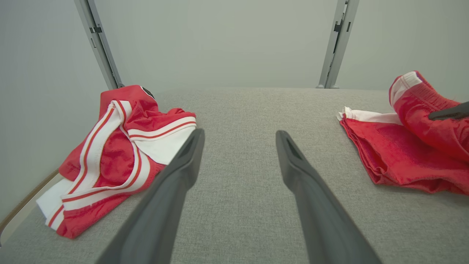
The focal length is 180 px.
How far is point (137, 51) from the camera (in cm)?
79.0
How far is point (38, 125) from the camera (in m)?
0.48
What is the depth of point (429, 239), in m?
0.17
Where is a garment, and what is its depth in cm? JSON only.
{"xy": [136, 138], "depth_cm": 24.0}
